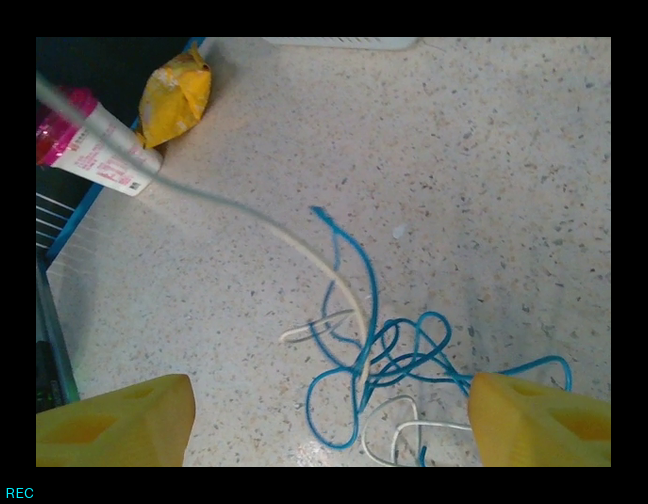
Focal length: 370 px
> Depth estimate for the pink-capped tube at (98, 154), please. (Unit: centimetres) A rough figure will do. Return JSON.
{"answer_cm": 39}
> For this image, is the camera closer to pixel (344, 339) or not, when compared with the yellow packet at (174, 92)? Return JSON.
{"answer": true}
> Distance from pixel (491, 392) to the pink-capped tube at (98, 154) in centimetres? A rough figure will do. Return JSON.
{"answer_cm": 43}
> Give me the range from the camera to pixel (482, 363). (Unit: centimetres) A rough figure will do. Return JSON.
{"answer_cm": 17}
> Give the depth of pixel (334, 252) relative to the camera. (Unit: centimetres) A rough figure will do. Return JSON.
{"answer_cm": 24}
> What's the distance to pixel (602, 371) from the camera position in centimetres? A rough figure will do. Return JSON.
{"answer_cm": 14}
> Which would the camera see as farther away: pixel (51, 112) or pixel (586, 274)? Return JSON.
{"answer": "pixel (51, 112)"}
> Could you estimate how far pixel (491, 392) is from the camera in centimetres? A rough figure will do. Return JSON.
{"answer_cm": 8}
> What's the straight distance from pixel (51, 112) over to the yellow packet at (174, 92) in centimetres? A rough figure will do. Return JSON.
{"answer_cm": 12}
